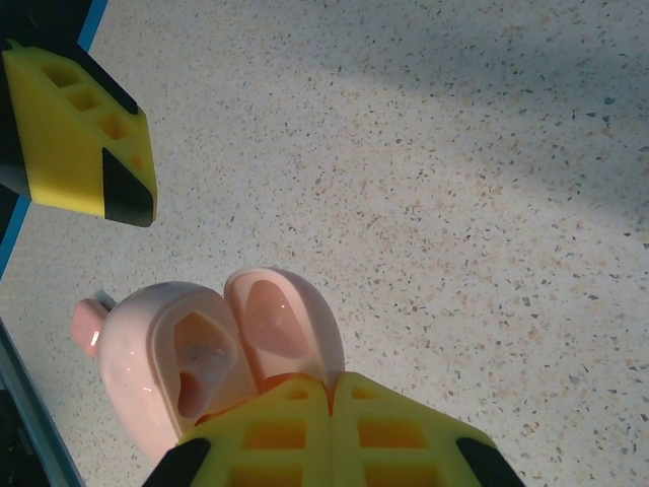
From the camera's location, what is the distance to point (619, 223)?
182mm

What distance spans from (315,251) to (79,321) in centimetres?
27.5

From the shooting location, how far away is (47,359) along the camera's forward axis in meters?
0.456

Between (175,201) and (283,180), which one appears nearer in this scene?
(283,180)

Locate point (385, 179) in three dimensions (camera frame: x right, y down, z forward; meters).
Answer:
(0.038, -0.044, 0.253)

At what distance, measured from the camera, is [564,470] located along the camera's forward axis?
0.178m

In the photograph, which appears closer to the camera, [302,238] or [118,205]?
[118,205]

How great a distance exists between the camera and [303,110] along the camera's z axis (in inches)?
11.83

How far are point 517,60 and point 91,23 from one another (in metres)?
0.590

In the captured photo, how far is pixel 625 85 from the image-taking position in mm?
189

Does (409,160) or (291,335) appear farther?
(409,160)

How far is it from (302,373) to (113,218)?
95 mm

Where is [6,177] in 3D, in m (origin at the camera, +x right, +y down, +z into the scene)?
(-0.121, -0.027, 0.149)

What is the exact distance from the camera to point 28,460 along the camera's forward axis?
1.400ft

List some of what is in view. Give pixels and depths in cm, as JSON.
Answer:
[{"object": "round pink case", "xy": [192, 366], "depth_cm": 8.1}]

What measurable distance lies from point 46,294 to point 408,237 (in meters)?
0.470

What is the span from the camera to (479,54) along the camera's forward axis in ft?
0.761

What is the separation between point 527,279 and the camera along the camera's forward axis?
0.199m
